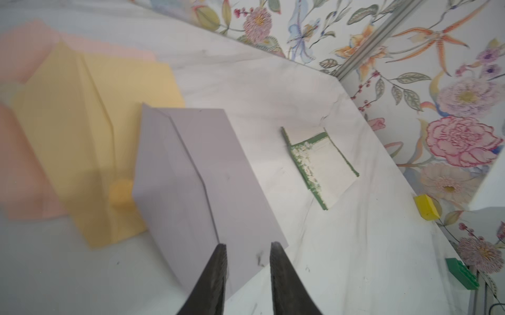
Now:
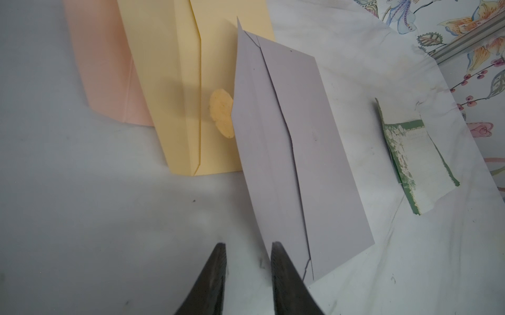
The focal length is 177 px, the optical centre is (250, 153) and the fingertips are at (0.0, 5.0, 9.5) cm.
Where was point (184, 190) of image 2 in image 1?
[106, 256]
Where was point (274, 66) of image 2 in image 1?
[184, 128]
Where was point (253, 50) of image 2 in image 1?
[163, 121]
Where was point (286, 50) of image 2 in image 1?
[195, 111]
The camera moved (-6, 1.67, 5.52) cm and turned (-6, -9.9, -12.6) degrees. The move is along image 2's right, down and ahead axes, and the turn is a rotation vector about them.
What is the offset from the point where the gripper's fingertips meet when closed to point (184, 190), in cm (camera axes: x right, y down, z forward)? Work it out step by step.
In image 1: (106, 256)
Lens distortion: small
With the camera's turn undone = (106, 256) rotated by (6, 9.9, 12.6) degrees = (142, 198)
Disparity in x = 142 - 184 = -42 px
Pixels from centre = 142 - 250 = -108 px
Depth = (focal length * move right - pixels from centre * move ahead) / disparity = (177 * (-6) - (-108) * 5.52) / (-42) = (-1062 - (-596.16)) / (-42) = -465.84 / (-42) = 11.1 cm
Right of the camera = (x - centre x) * depth / focal length = (184 - 250) * 11.1 / 177 = -4.1 cm
Down from the camera = (y - centre y) * depth / focal length = (190 - 153) * 11.1 / 177 = 2.3 cm
Offset = (right, down, depth) - fingertips = (-4.1, 2.3, 11.1) - (0.0, 5.0, 9.5) = (-4.1, -2.7, 1.6) cm
Is that point where the fingertips would close? no
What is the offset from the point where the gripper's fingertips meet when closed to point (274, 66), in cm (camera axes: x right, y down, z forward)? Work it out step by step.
In image 1: (184, 128)
Lens distortion: small
With the camera's turn undone = (184, 128) rotated by (6, 9.9, 12.6) degrees = (224, 100)
Disparity in x = 224 - 274 = -50 px
Pixels from centre = 224 - 250 = -26 px
Depth = (focal length * move right - pixels from centre * move ahead) / disparity = (177 * (-6) - (-26) * 5.52) / (-50) = (-1062 - (-143.52)) / (-50) = -918.48 / (-50) = 18.4 cm
Right of the camera ≈ 2.5 cm
Down from the camera ≈ -8.4 cm
Offset = (right, down, depth) - fingertips = (2.5, -8.4, 18.4) - (0.0, 5.0, 9.5) = (2.5, -13.4, 8.9) cm
Is that point where the fingertips would close? no
